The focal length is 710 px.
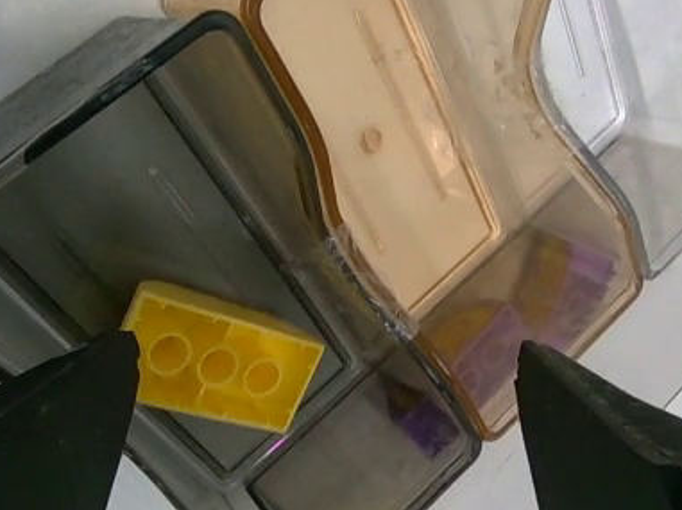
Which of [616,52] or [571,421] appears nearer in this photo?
[571,421]

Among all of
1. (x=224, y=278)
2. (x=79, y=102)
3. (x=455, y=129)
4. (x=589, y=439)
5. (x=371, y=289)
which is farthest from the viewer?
(x=455, y=129)

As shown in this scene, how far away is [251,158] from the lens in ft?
0.691

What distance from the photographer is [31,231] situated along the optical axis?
193 mm

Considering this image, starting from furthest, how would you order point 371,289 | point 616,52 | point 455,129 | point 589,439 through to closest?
1. point 616,52
2. point 455,129
3. point 371,289
4. point 589,439

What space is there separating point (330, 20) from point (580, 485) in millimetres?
162

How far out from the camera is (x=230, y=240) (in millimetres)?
225

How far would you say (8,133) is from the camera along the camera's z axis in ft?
0.470

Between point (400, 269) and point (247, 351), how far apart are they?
0.264ft

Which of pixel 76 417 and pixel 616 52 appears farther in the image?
pixel 616 52

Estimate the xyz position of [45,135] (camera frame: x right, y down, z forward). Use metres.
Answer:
(-0.053, -0.021, 0.127)

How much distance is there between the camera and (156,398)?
7.70 inches

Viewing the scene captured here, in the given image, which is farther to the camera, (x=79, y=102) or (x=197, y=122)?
(x=197, y=122)

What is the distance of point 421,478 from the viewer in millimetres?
226

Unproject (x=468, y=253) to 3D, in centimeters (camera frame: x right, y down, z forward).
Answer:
(5.1, -0.1, 28.4)

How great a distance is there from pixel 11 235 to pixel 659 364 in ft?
0.874

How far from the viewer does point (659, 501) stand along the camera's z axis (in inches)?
3.10

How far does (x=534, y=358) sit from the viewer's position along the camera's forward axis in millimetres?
135

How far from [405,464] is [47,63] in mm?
162

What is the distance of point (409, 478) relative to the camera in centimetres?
22.8

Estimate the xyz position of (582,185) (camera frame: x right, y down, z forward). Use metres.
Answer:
(0.079, -0.023, 0.230)

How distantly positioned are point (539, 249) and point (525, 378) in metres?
0.145

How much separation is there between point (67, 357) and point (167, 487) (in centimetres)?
7.7
